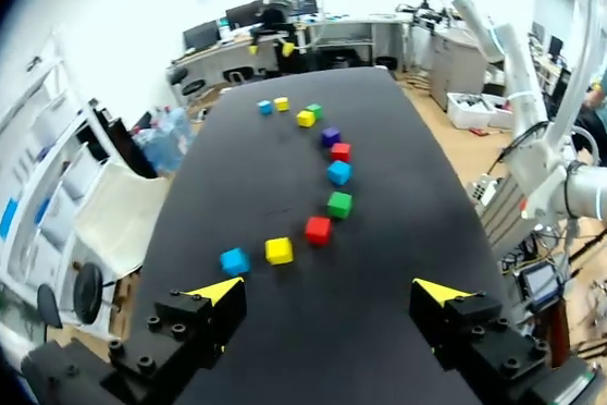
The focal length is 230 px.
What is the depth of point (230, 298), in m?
0.09
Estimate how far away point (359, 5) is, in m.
2.18
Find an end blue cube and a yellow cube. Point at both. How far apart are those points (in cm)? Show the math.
End blue cube: pixel (235, 260), depth ≈ 32.9 cm
Yellow cube: pixel (279, 250), depth ≈ 33.4 cm
Gap in the image plane ≈ 7.3 cm
Depth gap = 33.4 - 32.9 = 0.5 cm
Distance = sqrt(gap in the image plane^2 + depth gap^2) = sqrt(7.3^2 + 0.5^2) = 7.3 cm
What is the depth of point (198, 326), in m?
0.06
